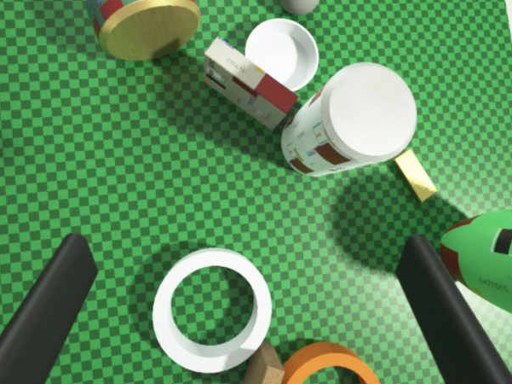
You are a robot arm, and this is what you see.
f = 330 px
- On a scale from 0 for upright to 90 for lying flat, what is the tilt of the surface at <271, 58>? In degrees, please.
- About 90°
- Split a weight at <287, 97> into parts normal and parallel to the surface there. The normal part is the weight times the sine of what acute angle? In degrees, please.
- About 90°
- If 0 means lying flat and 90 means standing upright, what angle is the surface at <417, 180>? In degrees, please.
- About 0°
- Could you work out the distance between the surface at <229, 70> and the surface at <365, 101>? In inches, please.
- About 4.3 in
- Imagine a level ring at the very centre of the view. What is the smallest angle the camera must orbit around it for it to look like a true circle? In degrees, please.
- About 9°
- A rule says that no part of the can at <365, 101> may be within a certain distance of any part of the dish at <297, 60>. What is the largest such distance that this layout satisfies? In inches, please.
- About 0.8 in
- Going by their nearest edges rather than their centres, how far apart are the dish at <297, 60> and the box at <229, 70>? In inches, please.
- About 0.2 in
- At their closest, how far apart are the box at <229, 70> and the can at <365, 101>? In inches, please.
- About 0.3 in
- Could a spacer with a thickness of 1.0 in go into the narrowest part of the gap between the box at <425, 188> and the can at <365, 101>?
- Yes
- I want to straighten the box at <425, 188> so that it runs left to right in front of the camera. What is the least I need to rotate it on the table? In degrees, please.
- About 57°
